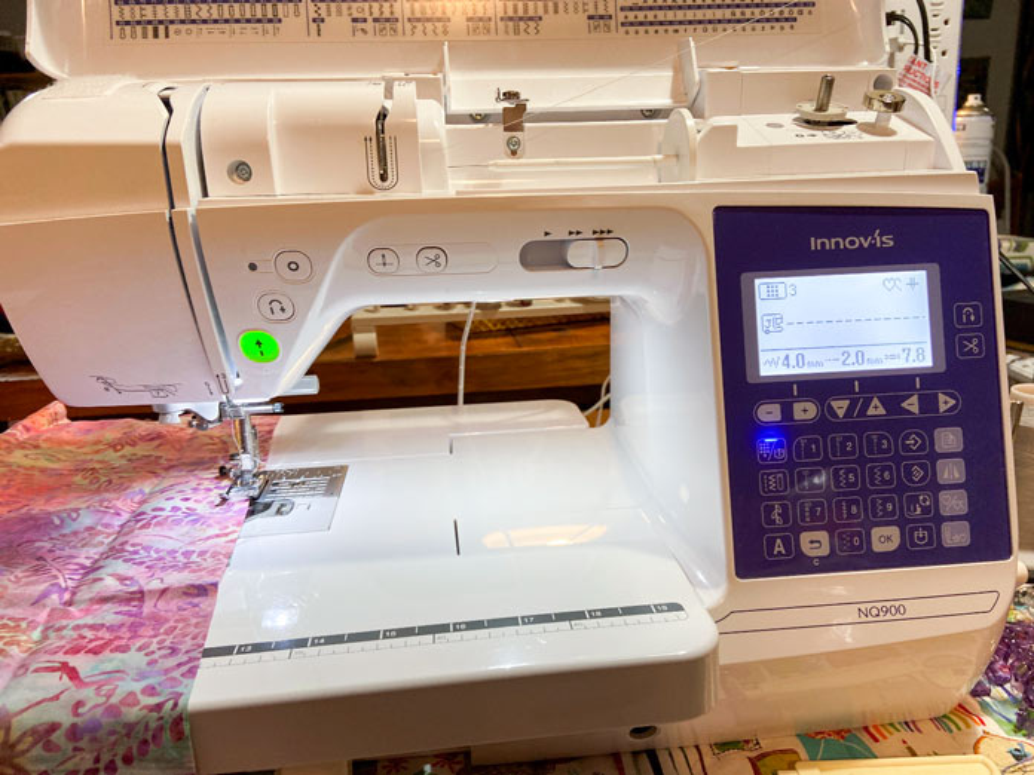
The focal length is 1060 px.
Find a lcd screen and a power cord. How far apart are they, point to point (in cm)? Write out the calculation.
Lcd screen: pixel (843, 322), depth ≈ 47.1 cm
Power cord: pixel (464, 354), depth ≈ 71.1 cm
Offset in the image plane ≈ 18.1 cm
Depth offset = 71.1 - 47.1 = 24.0 cm
Total distance = √(offset in the image plane² + depth offset²) = √(18.1² + 24.0²) = 30.1 cm
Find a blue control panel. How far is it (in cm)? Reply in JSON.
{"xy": [860, 389], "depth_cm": 47.0}
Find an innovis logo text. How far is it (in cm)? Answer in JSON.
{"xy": [853, 242], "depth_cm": 47.1}
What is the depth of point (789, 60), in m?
0.556
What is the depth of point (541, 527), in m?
0.516
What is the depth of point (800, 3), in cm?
55.2
